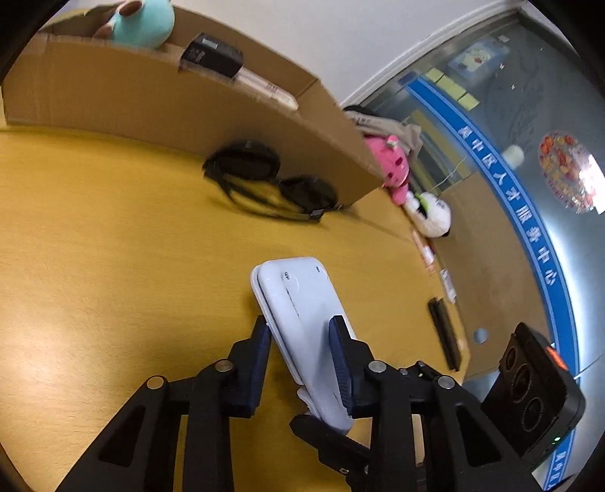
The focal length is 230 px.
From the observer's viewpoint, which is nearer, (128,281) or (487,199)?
(128,281)

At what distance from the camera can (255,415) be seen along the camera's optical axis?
119 mm

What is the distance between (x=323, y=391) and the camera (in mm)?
107

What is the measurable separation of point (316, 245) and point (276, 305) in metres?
0.139

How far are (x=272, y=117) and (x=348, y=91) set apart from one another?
1037mm

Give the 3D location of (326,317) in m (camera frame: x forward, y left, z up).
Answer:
(0.134, -0.017, -0.034)

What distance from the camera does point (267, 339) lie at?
107 mm

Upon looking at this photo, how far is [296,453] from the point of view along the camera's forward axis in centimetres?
11.9

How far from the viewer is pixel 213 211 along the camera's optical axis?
17.1 cm

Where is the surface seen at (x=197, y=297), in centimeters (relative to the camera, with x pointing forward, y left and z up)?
(13.3, 6.3, -2.3)

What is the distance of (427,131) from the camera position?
2.540ft

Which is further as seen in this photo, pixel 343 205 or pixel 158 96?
pixel 343 205

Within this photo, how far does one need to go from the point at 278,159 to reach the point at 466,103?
101.5 cm

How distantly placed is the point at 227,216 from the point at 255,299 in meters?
0.071

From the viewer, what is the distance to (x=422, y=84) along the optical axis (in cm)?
75.0

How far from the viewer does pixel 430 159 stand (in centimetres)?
77.6

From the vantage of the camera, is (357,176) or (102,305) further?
(357,176)
